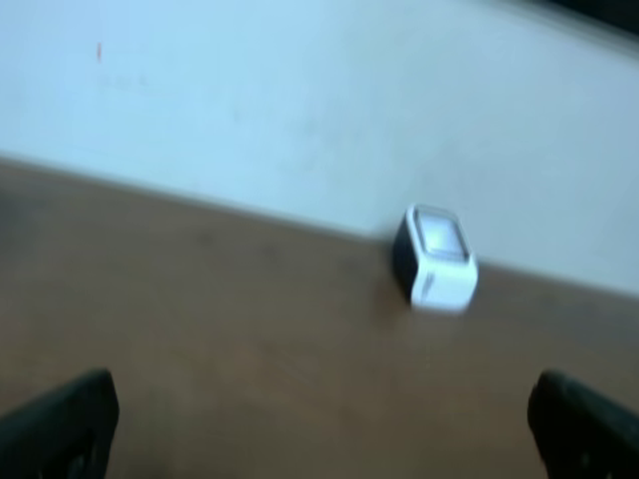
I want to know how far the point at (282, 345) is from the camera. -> 16.5 in.
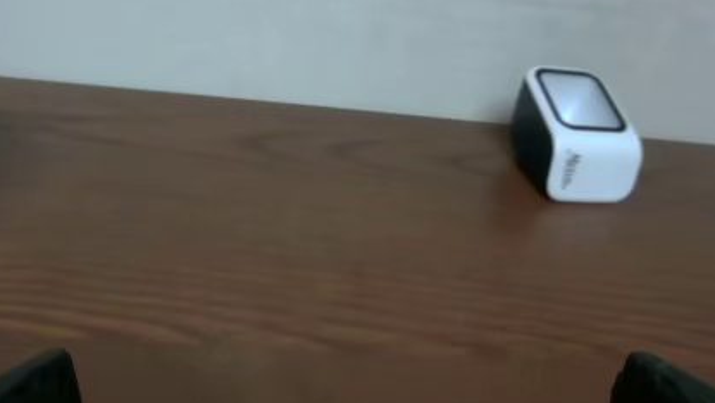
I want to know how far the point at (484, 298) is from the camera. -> 15.0 in.
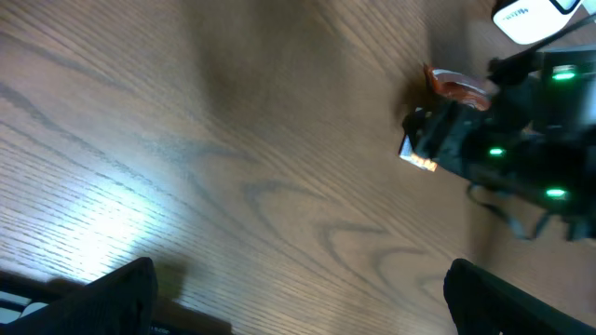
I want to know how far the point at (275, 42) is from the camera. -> 13.5 in.
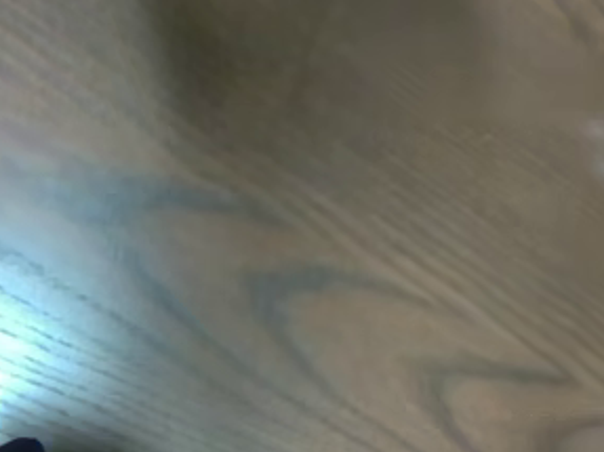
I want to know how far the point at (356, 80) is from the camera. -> 14.1 in.
